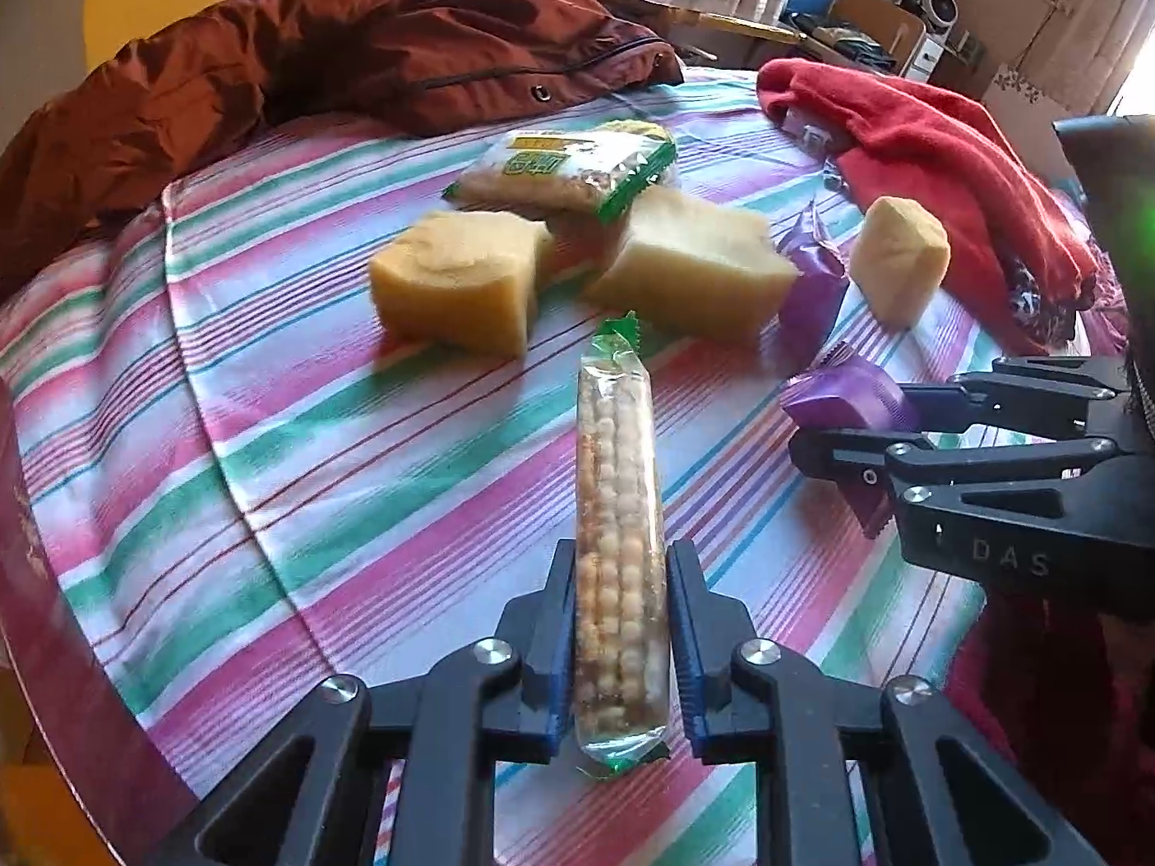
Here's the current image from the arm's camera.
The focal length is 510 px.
Prompt: How wide must the gripper open to fit around the big sponge at (694,266)? Answer in meters. Roughly is fine.
Response: 0.07

Prompt: the striped tablecloth at (307,472) vs the big sponge at (694,266), which is further away
Response: big sponge

